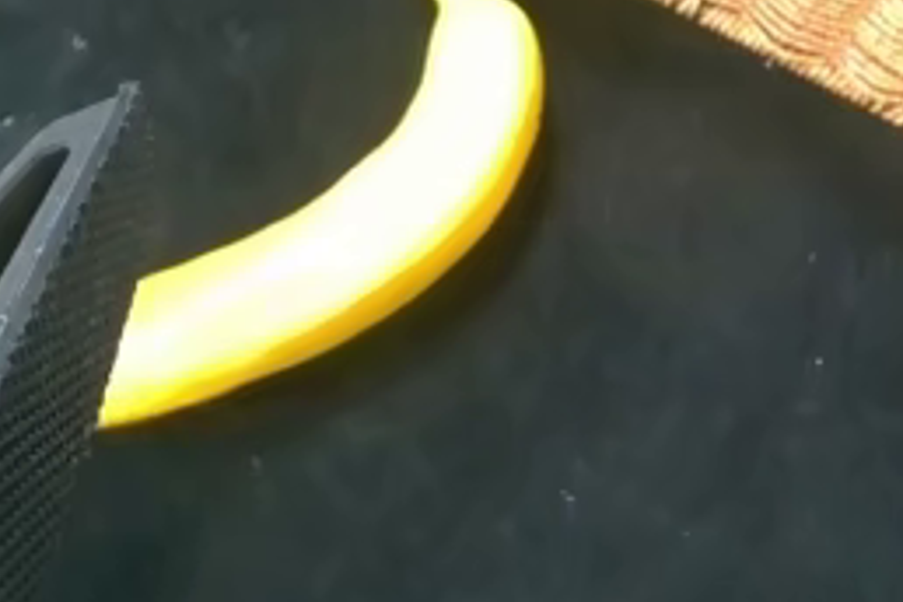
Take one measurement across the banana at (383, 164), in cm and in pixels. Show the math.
Actual size ≈ 13.9 cm
Opposite edges: (199, 403), (509, 2)
Apparent size = √((509 - 199)² + (403 - 2)²) = 507 px
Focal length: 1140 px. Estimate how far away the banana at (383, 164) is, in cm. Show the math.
Distance = focal length · actual size / apparent size = 1140 · 13.9 / 507 = 31.3 cm
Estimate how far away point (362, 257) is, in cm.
29.1
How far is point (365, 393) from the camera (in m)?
0.305
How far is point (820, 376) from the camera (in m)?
0.300
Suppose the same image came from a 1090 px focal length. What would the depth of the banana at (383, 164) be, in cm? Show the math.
Distance = focal length · actual size / apparent size = 1090 · 13.9 / 507 = 29.9 cm
